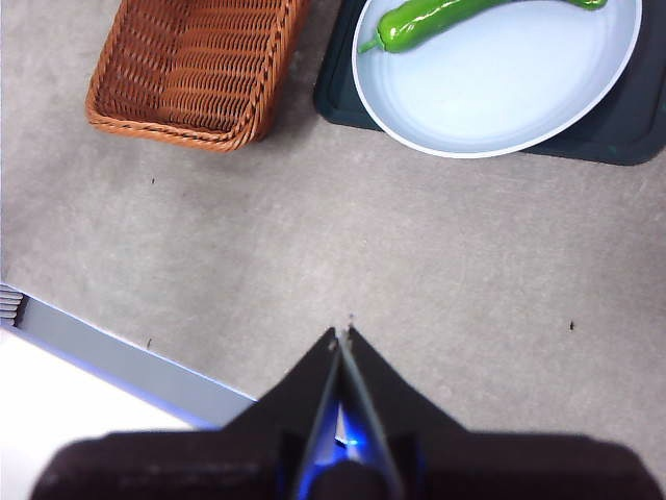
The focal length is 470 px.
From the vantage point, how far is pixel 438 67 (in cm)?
37.1

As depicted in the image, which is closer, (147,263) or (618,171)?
(618,171)

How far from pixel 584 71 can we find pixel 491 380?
22.3 cm

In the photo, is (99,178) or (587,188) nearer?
(587,188)

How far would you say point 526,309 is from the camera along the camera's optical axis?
31.9 centimetres

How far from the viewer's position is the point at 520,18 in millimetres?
354

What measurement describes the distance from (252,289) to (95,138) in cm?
26.7

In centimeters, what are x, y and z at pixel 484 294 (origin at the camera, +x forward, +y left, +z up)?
(33.0, -10.1, -3.2)

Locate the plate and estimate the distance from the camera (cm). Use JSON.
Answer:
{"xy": [500, 93], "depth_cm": 34.9}

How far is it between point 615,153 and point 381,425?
12.08 inches

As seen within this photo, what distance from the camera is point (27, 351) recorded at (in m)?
0.490

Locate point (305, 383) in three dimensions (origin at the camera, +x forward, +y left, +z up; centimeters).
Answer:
(9.6, 0.7, -2.8)

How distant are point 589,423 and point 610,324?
0.063 metres

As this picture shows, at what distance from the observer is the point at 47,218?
0.511 metres

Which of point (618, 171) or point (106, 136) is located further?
point (106, 136)

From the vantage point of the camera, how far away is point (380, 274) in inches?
14.18

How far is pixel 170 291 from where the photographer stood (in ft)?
1.411

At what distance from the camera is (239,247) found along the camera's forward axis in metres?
0.412

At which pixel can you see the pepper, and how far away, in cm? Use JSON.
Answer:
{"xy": [438, 18], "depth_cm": 35.7}
